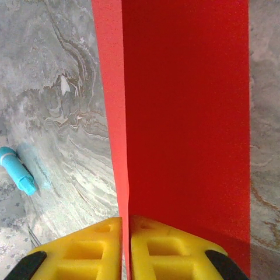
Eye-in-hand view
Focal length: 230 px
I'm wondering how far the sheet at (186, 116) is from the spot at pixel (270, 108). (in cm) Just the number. 3.1
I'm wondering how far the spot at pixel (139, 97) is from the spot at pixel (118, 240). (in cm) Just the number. 6.5
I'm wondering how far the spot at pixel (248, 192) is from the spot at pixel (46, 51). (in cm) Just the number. 22.7
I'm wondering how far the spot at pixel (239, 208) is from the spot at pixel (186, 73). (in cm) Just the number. 5.7
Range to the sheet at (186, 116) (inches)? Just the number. 3.8
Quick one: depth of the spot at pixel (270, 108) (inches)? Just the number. 3.0
